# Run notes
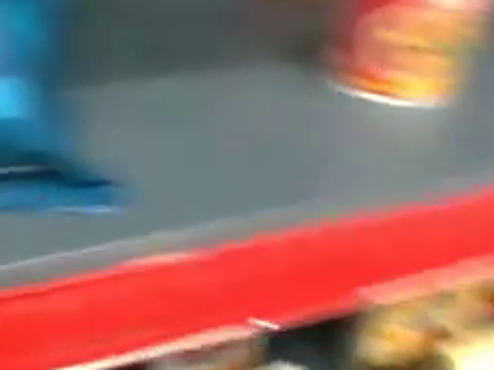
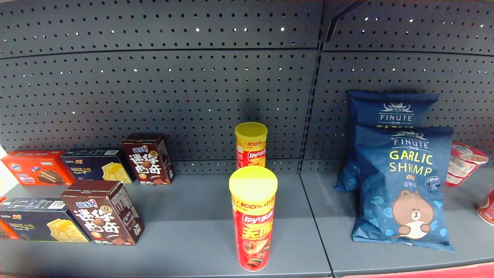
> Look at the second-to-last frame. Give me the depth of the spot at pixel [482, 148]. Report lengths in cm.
35.4 centimeters
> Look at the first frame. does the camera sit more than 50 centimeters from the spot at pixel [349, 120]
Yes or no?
no
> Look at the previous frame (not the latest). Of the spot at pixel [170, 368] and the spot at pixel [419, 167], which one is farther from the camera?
the spot at pixel [170, 368]
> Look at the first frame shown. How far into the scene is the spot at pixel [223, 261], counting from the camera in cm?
28.6 centimeters
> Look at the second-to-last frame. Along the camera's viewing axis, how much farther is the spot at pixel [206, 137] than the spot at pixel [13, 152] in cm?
6.6 centimeters
